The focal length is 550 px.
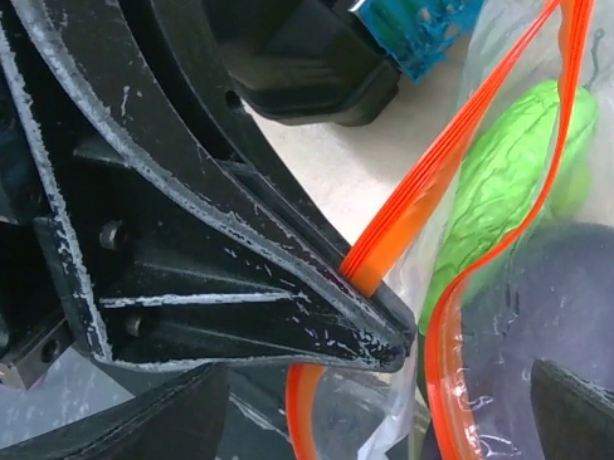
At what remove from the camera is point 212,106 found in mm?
137

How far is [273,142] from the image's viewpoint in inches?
17.32

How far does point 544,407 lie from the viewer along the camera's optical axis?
0.401 ft

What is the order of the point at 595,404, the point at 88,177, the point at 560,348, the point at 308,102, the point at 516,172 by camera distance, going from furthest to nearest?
1. the point at 308,102
2. the point at 516,172
3. the point at 560,348
4. the point at 88,177
5. the point at 595,404

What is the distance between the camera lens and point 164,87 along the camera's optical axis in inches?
5.26

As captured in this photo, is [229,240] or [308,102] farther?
[308,102]

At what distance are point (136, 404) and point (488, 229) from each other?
6.37 inches

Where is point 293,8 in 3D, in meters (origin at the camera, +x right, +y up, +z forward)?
(-0.005, 0.096, 0.240)

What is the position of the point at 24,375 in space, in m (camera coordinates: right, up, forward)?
(-0.067, -0.035, 0.140)

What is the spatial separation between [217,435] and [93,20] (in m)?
0.096

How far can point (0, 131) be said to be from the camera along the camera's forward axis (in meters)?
0.114

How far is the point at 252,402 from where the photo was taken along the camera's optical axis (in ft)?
1.411

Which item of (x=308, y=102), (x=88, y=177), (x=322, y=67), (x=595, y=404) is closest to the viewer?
(x=595, y=404)

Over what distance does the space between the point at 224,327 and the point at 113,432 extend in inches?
2.62

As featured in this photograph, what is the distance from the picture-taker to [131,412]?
0.099m

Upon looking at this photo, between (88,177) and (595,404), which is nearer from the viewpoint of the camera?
(595,404)

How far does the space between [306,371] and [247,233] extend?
0.189ft

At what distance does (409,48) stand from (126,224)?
20.0 centimetres

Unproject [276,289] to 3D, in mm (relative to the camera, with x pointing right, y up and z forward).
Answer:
(-7, -15, 141)

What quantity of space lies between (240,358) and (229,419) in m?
0.310

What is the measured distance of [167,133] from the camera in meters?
0.122

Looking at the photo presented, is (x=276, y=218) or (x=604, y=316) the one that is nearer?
(x=276, y=218)

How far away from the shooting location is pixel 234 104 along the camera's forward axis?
147 millimetres
